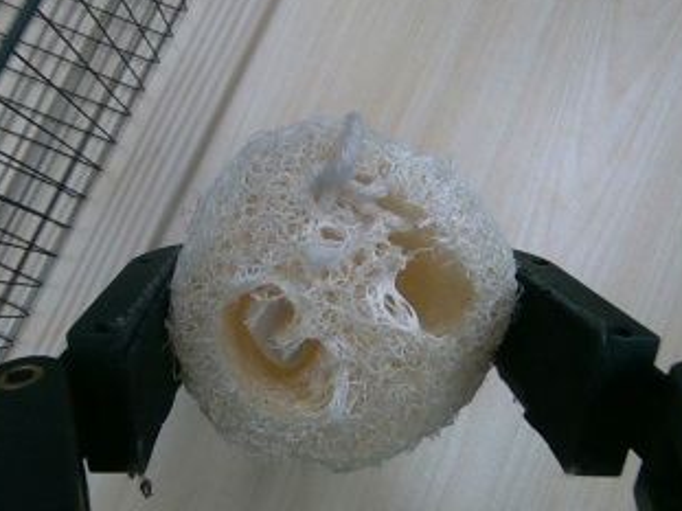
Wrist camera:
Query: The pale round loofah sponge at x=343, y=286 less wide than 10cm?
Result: Yes.
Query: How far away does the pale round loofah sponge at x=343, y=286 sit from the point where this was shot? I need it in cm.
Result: 6.8cm from the camera.
